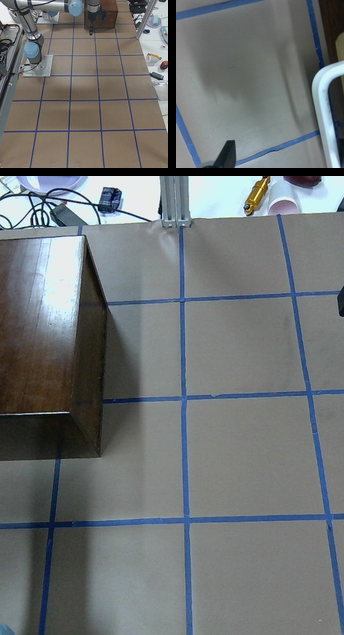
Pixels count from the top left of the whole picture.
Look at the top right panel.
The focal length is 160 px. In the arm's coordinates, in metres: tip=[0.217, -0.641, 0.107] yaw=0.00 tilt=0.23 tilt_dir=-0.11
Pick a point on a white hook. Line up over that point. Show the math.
White hook: at (326, 105)
Spot straight below the gripper: (264, 110)
Gap right in the picture ≈ 0.046 m
Gap up in the picture ≈ 0.034 m
Picture right, in the arm's axes = (cos(yaw), sin(yaw)) = (cos(0.00), sin(0.00)) = (1.000, 0.000)
Picture up, in the arm's axes = (-sin(yaw), cos(yaw)) = (0.000, 1.000)
Move = gap right × picture right + gap up × picture up = 0.046 × (1.000, 0.000) + 0.034 × (0.000, 1.000) = (0.046, 0.034) m
Target = tip + move = (0.217, -0.641) + (0.046, 0.034) = (0.263, -0.607) m
Length of the move = √(0.046² + 0.034²) = 0.057 m
Lined up before moving (within 0.02 m)? 0.057 ≥ 0.02, so no
